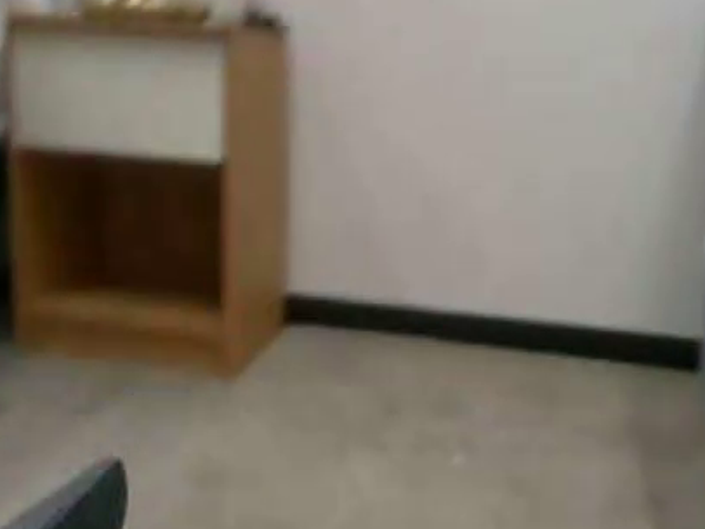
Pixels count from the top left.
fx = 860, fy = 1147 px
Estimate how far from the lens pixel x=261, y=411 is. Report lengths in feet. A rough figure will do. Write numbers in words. four feet
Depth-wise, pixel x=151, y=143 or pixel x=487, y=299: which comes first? pixel x=151, y=143
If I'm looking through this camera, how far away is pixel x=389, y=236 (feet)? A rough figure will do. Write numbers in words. six feet
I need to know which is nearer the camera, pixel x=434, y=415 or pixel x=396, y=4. pixel x=434, y=415
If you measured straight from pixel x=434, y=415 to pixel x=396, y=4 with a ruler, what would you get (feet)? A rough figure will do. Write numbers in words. two feet
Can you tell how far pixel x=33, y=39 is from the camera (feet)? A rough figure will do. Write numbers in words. five feet
